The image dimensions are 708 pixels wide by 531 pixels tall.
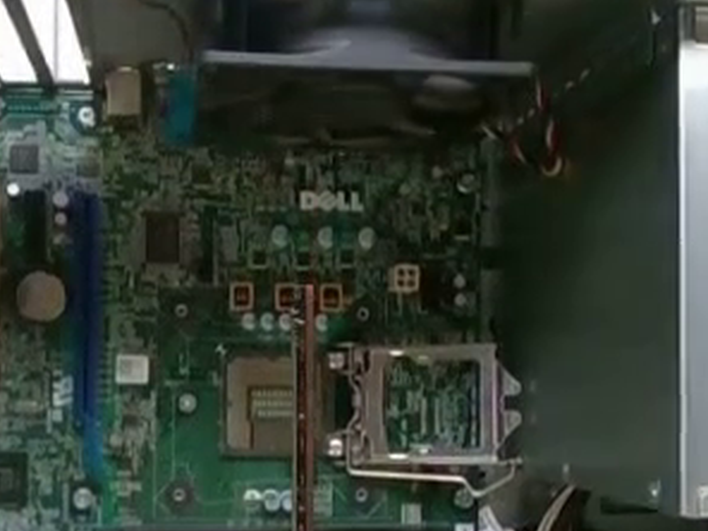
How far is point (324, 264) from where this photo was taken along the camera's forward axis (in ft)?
1.303

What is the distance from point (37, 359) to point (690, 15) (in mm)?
260

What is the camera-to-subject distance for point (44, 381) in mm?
370

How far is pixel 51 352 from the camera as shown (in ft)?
1.220

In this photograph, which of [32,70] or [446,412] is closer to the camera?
[32,70]

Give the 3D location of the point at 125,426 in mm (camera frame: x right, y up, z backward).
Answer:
(-93, -66, -374)

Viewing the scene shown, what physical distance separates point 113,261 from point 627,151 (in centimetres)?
19.9

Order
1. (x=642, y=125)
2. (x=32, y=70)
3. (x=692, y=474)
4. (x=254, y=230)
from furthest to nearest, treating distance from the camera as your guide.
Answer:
(x=254, y=230), (x=32, y=70), (x=642, y=125), (x=692, y=474)

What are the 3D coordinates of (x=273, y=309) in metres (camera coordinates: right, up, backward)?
(-0.034, -0.019, -0.391)

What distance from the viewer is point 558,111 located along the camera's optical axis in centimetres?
34.9

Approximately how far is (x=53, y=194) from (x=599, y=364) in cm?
21.3

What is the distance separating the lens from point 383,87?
0.928 feet

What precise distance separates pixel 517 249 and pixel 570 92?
0.255 feet

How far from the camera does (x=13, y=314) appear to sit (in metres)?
0.370

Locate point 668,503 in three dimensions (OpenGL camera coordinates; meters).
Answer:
(0.087, -0.067, -0.269)

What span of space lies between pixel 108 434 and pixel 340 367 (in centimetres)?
9.9

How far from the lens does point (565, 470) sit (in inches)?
13.26

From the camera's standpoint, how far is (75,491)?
0.367 m

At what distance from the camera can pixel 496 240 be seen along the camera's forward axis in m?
0.417

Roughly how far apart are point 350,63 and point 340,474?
0.622 ft

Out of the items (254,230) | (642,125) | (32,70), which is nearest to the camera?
(642,125)

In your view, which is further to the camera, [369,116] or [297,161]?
[297,161]

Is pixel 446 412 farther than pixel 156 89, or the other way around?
pixel 446 412
